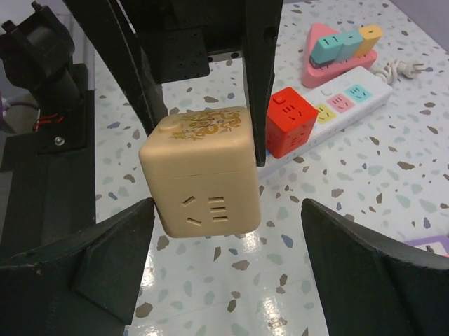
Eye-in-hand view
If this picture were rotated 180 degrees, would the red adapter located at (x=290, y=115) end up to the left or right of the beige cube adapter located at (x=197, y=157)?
Left
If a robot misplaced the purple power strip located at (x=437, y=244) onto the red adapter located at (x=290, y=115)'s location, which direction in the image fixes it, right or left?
Right
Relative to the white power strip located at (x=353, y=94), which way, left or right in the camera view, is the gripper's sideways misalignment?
Left
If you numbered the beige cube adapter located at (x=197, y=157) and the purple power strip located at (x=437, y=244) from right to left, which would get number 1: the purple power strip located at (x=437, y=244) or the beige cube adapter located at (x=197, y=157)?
The purple power strip
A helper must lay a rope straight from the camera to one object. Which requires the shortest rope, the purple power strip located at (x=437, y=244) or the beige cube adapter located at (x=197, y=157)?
The beige cube adapter
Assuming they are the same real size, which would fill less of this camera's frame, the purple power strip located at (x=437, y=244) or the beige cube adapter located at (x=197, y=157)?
The purple power strip
